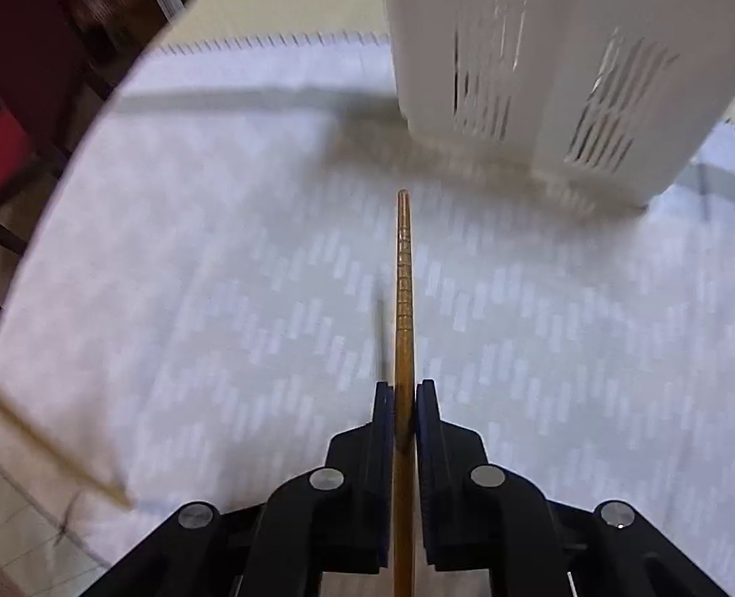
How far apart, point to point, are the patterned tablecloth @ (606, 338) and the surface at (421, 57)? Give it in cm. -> 13.3 cm
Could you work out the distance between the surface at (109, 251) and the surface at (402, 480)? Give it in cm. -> 19.7 cm
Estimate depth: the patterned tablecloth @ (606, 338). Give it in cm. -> 14.8 cm
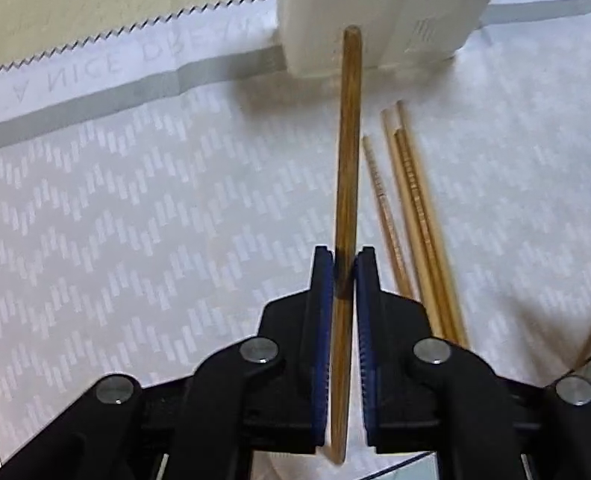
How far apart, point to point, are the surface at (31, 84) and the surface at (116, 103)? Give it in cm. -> 8.1 cm
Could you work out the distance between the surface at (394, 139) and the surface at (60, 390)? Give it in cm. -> 27.5 cm
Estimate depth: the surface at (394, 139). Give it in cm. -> 30.0 cm
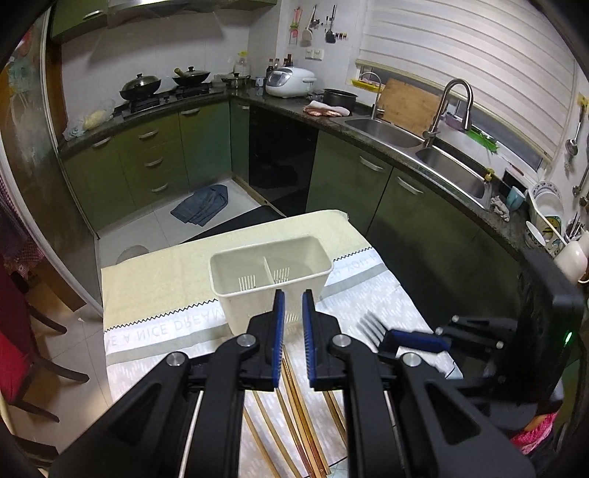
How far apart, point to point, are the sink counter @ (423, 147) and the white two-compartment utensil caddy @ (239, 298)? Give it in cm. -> 111.6 cm
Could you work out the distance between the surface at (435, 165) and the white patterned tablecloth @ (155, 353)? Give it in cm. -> 109.7 cm
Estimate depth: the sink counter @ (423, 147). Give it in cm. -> 91.5 cm
